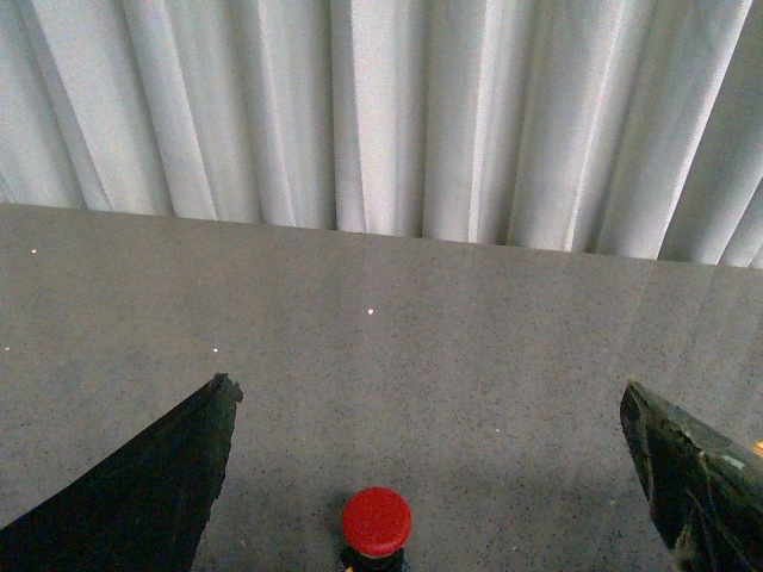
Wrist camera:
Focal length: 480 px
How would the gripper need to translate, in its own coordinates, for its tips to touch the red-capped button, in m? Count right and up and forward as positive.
-0.010, -0.162, 0.079
